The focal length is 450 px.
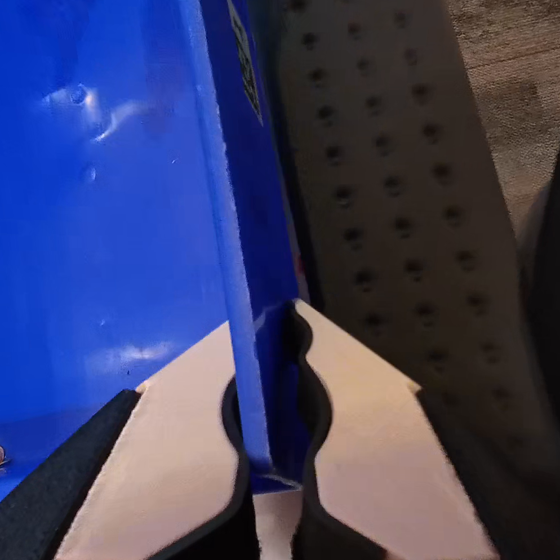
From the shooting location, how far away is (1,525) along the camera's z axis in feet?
0.208

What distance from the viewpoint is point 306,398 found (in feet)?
0.335

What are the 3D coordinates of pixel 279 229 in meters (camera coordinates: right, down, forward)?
(0.000, -0.014, 0.147)

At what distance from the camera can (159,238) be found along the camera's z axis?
21.3 cm

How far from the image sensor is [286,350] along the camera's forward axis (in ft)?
0.406

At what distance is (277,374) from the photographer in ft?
0.355

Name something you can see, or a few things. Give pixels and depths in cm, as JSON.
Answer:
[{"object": "blue bin", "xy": [72, 219], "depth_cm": 22.9}]

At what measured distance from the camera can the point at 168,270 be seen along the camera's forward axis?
0.680 feet

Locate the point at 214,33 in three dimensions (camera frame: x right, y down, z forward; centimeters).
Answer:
(-1.6, -6.1, 12.8)

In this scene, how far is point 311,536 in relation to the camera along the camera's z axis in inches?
2.69

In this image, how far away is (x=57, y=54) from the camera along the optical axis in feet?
0.832
